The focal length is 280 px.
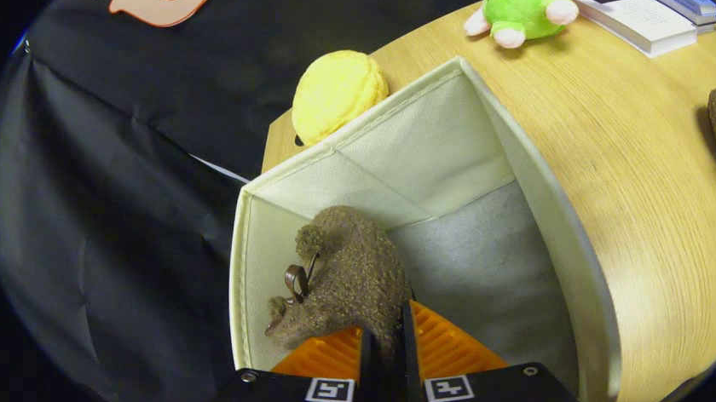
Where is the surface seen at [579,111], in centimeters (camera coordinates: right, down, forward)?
(24.1, -11.1, 22.1)

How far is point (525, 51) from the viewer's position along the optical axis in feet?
0.923

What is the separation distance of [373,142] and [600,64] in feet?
1.077

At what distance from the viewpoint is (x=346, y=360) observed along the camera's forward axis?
0.290 feet

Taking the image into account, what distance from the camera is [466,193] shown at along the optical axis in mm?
236

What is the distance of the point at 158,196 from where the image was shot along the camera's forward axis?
0.676 metres

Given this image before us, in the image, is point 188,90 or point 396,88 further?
point 188,90

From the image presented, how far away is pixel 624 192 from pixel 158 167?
3.263 feet

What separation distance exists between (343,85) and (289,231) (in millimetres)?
234

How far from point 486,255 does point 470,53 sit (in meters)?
0.339

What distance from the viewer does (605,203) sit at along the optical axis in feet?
0.590

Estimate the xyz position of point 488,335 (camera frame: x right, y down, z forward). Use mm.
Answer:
(113, 141, 204)

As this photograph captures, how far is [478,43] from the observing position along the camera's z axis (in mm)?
336

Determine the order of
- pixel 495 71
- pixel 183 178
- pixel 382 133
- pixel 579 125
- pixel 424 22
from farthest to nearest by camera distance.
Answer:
pixel 183 178, pixel 424 22, pixel 495 71, pixel 579 125, pixel 382 133

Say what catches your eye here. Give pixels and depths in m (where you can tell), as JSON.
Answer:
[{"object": "yellow round plush", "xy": [337, 94], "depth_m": 0.338}, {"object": "brown fuzzy shoe", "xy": [343, 278]}, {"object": "wooden table", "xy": [643, 155]}, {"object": "green plush toy", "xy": [524, 8], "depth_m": 0.204}, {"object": "cream fabric storage box", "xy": [557, 214]}]

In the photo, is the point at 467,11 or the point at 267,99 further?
the point at 267,99

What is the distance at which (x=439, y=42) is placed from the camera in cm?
39.1

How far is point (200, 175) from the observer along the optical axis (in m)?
0.808
